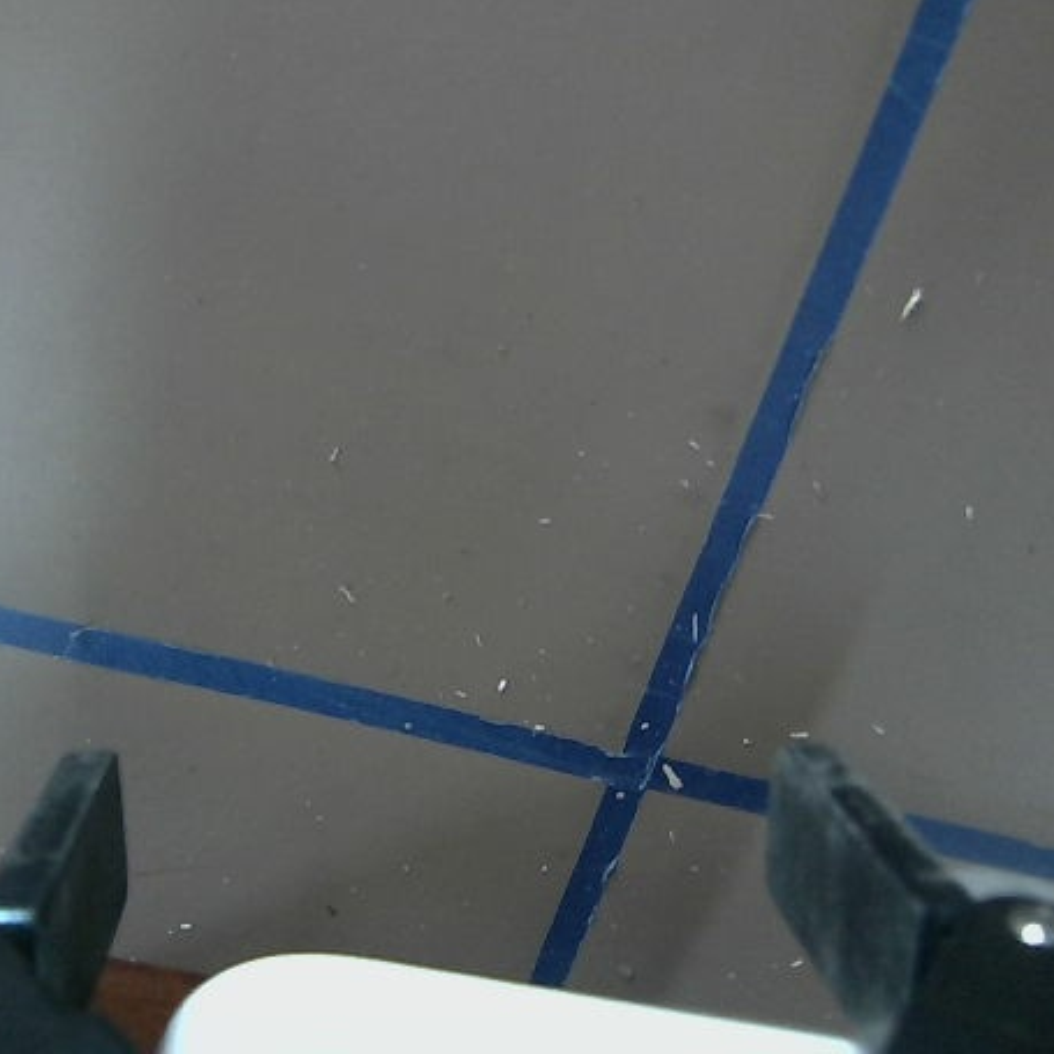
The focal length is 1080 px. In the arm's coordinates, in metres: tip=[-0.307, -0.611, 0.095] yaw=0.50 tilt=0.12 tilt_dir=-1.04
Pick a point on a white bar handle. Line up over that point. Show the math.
White bar handle: pixel (501, 1013)
Where the gripper would land: (424, 533)
Gap right in the picture ≈ 0.010 m
Gap up in the picture ≈ -0.055 m
Picture right, in the arm's axes = (cos(yaw), sin(yaw)) = (cos(0.50), sin(0.50)) = (0.878, 0.479)
Picture up, in the arm's axes = (-sin(yaw), cos(yaw)) = (-0.479, 0.878)
Move = gap right · picture right + gap up · picture up = 0.010 · (0.878, 0.479) + (-0.055) · (-0.479, 0.878) = (0.035, -0.043) m
Target = tip + move = (-0.307, -0.611) + (0.035, -0.043) = (-0.272, -0.654) m
Length of the move = √(0.035² + (-0.043)²) = 0.055 m
Lined up before moving (within 0.02 m)? 0.055 ≥ 0.02, so no
